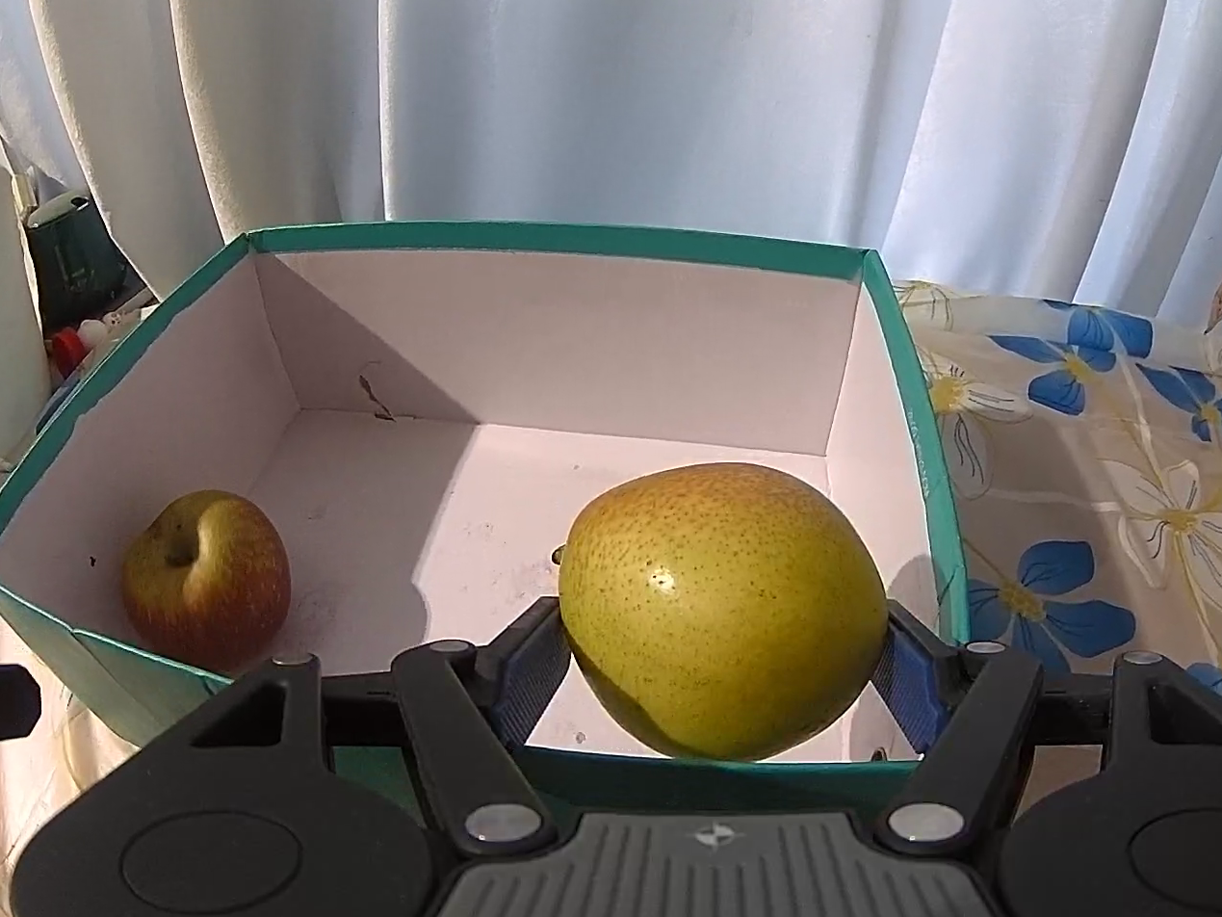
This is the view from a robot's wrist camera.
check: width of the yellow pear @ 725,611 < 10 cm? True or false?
true
